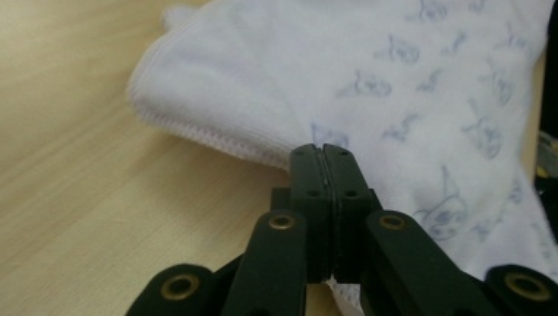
The image puts pixel (x=81, y=189) at a depth of 134 millimeters.
The vector from pixel (x=56, y=252) to pixel (x=73, y=266) has a length of 9 millimeters.
Comparing how far pixel (x=128, y=135) and pixel (x=44, y=306) are from the camera, the nearer is pixel (x=44, y=306).
Measured point to point, pixel (x=88, y=88) and pixel (x=128, y=135) are 34 millimeters apart.
From the lens, pixel (x=73, y=266) is about 119 millimeters away.
